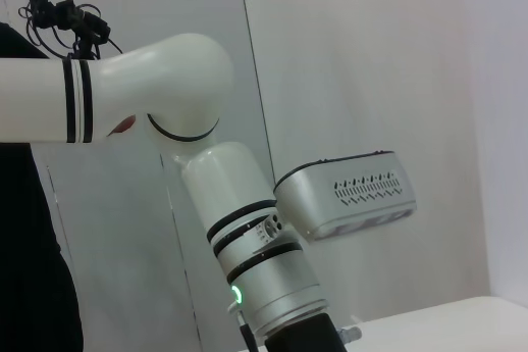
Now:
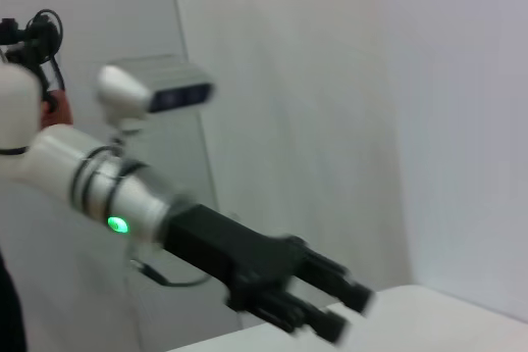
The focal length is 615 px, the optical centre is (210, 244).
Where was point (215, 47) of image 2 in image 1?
[283, 43]
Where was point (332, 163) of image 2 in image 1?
[404, 165]
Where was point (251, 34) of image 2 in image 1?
[322, 30]
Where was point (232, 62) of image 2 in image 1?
[301, 59]
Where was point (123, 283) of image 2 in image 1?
[183, 278]
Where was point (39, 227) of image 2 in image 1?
[103, 220]
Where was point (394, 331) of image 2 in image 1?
[472, 345]
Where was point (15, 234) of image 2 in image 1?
[80, 226]
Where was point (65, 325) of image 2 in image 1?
[125, 318]
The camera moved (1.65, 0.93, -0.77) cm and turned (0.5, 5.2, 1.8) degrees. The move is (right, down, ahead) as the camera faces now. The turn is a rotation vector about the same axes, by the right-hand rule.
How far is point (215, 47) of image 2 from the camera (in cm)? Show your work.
Same point in image 1: (283, 43)
Lens distortion: small
Without the rotation = (283, 43) rotated by (-0.5, -5.2, -1.8) degrees = (221, 49)
Parallax in x = 221 - 215 = 6 px, too small to triangulate
Depth: about 184.2 cm
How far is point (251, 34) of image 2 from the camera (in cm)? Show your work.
Same point in image 1: (322, 30)
Lens distortion: small
Without the rotation = (322, 30) rotated by (-0.5, -5.2, -1.8) degrees = (258, 36)
Parallax in x = 258 - 251 = 7 px, too small to triangulate
Depth: about 157.9 cm
